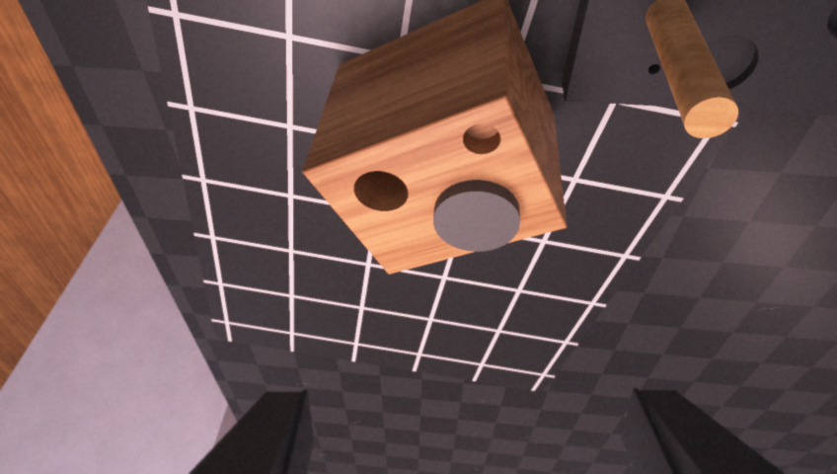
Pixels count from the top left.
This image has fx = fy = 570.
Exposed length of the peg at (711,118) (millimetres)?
roughly 66 millimeters
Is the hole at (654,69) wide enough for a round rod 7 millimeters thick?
nope
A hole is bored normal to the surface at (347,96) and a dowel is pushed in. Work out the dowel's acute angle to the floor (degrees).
roughly 0°
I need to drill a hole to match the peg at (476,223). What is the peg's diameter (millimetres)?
roughly 33 millimeters
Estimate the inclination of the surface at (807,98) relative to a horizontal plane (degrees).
roughly 0°
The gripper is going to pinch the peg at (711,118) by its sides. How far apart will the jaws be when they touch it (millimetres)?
roughly 15 millimeters
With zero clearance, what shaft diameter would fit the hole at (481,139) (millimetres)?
roughly 13 millimeters
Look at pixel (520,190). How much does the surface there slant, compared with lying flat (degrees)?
roughly 0°
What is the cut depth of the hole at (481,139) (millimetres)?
roughly 9 millimeters
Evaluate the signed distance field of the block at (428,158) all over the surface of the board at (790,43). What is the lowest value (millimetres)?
roughly 8 millimeters
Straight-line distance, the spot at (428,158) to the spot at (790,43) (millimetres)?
roughly 149 millimeters
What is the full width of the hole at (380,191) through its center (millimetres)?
roughly 21 millimeters
